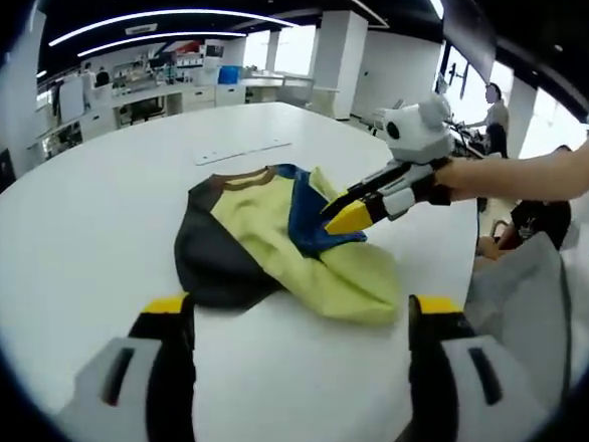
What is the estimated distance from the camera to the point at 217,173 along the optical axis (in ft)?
1.404

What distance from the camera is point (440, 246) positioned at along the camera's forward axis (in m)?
0.334

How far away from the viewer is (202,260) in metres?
0.230

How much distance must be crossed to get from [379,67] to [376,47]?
0.581 meters

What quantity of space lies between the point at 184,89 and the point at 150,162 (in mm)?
1934

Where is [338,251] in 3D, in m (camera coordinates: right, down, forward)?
(0.051, 0.036, 0.242)

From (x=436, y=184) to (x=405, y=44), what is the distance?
5.488 metres

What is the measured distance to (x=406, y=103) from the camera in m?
3.853

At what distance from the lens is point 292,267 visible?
0.210 metres

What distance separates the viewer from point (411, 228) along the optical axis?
1.196ft

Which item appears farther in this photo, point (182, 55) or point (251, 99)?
point (182, 55)

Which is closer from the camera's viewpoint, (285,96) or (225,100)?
(225,100)

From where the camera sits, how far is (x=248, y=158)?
19.59 inches

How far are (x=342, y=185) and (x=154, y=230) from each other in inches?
14.87

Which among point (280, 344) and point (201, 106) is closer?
point (280, 344)

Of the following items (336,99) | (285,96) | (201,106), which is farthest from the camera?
(336,99)

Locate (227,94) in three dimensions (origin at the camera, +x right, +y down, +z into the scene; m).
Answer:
(-0.782, -1.441, 2.048)

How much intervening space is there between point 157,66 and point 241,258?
20.458 ft

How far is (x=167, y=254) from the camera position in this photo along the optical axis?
0.252 meters

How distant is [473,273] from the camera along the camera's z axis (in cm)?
28.6

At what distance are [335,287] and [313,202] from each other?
106 mm

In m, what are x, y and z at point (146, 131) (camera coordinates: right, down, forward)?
(-0.576, -0.336, 0.616)

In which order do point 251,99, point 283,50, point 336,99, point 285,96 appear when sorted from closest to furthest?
point 285,96, point 251,99, point 336,99, point 283,50
